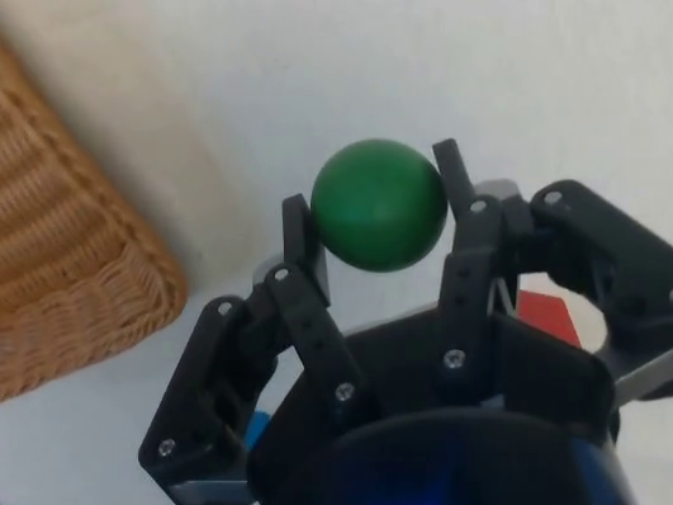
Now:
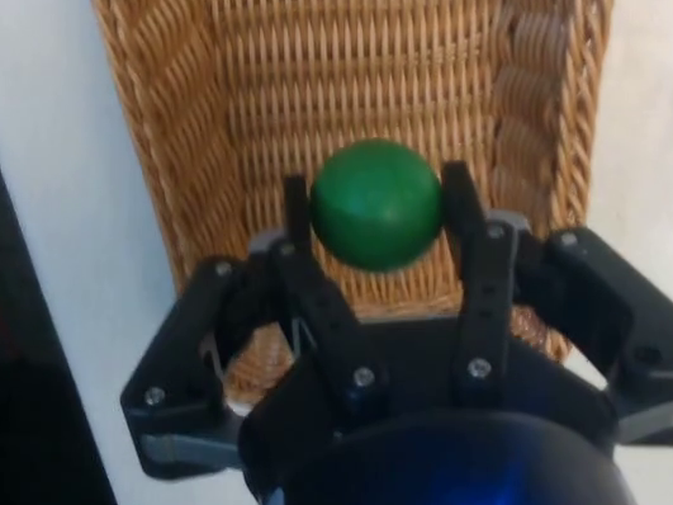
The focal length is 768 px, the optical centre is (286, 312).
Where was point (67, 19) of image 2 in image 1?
out of view
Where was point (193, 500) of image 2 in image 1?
[70, 502]
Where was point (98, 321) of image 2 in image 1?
out of view
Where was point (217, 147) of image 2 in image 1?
out of view
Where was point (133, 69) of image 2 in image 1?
out of view
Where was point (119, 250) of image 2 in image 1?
out of view
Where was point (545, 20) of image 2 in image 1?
out of view
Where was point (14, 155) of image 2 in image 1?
out of view
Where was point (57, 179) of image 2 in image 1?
out of view
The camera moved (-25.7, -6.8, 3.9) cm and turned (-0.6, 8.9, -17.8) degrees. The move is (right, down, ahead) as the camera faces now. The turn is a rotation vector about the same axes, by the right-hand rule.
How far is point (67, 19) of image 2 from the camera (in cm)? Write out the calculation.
Same point in image 1: out of view, so can't triangulate
Estimated depth ≈ 36.7 cm
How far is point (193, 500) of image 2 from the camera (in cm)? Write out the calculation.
Same point in image 1: (70, 502)
Lens distortion: small
Without the rotation = (70, 502) rotated by (0.6, -8.9, 17.8) degrees = (-114, 407)
Shift in x = -114 − 193 = -307 px
Pixels from centre = -114 − 286 = -400 px
Depth = (focal length × move right − pixels from centre × move ahead) ÷ shift = (768 × (-25.7) − (-400) × 3.9) ÷ (-307) = (-19737.6 − (-1560)) ÷ (-307) = -18177.6 ÷ (-307) = 59.2 cm
